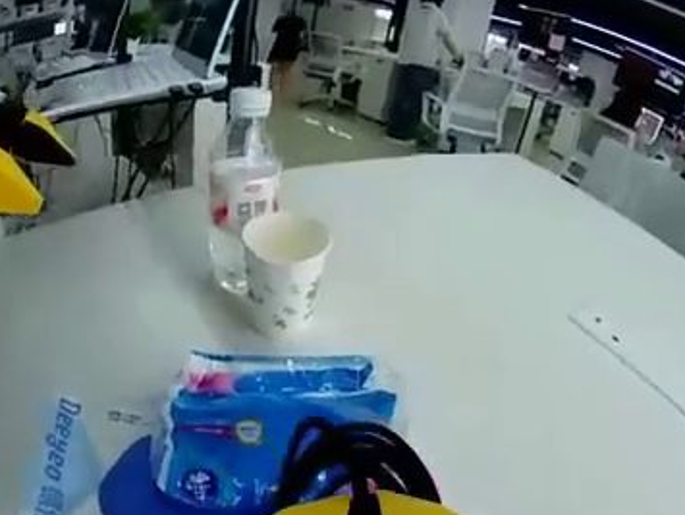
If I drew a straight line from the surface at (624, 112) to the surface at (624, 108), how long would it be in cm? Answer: about 4.3 centimeters
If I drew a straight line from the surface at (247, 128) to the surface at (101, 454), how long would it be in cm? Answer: about 25.1 centimeters
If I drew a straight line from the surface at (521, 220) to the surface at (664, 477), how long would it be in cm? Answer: about 46.9 centimeters
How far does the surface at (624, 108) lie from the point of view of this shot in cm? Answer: about 226.4 centimeters
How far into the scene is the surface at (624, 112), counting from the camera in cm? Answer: about 225.2 centimeters
